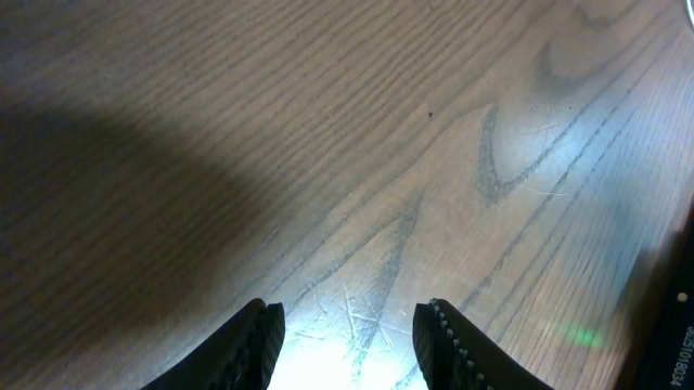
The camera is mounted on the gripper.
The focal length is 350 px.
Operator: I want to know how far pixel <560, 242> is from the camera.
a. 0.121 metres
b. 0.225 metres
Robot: b.
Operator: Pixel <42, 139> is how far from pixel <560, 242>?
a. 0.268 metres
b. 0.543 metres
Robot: a.
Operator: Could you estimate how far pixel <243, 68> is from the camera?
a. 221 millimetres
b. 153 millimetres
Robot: b.
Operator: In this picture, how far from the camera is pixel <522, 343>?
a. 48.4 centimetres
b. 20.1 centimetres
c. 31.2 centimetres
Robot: b.
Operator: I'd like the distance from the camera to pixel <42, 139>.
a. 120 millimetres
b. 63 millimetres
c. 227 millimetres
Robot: a.
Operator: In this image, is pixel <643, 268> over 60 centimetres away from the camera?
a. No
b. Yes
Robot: a.
